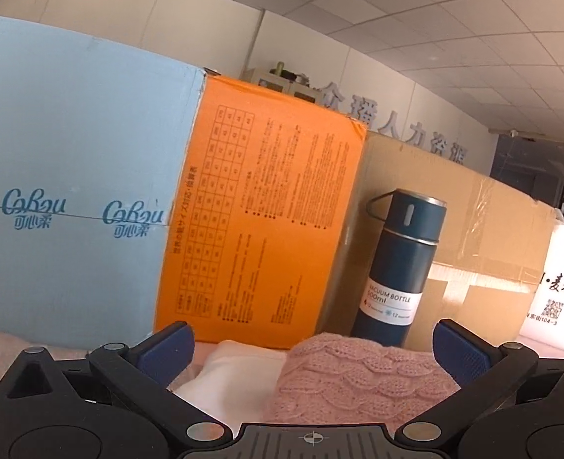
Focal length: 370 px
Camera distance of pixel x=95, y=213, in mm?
Roughly 269 mm.
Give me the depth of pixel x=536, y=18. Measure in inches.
Roughly 78 in.
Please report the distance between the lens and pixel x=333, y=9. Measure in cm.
Roughly 322 cm.
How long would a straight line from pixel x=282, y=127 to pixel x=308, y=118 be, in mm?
Roughly 30 mm.
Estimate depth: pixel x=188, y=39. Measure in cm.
Roughly 341 cm.
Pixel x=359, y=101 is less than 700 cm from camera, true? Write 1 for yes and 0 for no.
1
